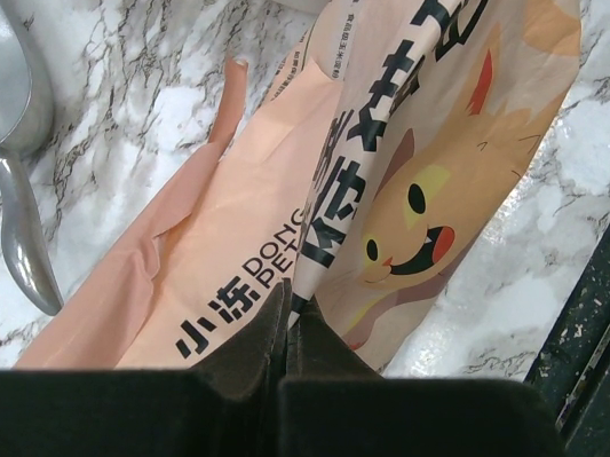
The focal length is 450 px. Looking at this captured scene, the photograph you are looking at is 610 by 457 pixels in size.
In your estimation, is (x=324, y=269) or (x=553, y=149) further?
(x=553, y=149)

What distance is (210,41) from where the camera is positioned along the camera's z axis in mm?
282

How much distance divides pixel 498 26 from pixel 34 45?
27.8cm

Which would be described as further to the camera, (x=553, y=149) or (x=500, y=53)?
(x=553, y=149)

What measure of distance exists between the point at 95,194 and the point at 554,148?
0.916 feet

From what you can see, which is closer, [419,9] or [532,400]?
[532,400]

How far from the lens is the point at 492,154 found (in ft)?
0.572

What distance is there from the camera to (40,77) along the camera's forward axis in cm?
26.8

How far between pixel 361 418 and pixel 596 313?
0.963 feet

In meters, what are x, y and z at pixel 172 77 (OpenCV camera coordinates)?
(-0.083, -0.094, 0.283)

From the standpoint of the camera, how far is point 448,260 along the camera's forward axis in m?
0.189

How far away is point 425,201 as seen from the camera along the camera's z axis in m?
0.165

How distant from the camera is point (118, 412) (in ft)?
0.105

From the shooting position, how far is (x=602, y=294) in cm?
26.6

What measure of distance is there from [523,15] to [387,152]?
0.067m

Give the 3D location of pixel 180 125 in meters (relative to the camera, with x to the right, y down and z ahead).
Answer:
(-0.077, -0.064, 0.281)

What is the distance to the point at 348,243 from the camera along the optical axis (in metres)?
0.152
